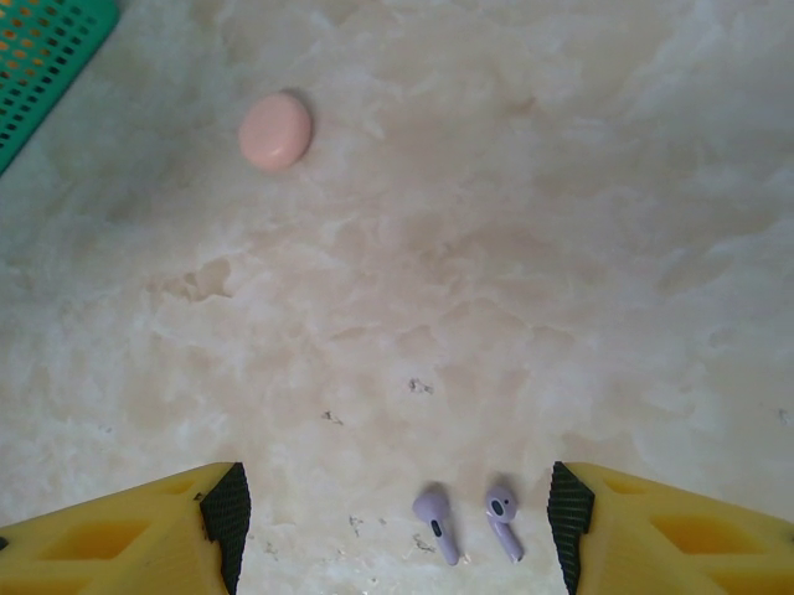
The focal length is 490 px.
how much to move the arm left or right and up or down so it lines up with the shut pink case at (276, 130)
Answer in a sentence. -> Shift it 7.2 centimeters left and 3.9 centimeters up.
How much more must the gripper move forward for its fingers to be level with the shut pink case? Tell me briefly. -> 23.6 centimeters along the approach axis.
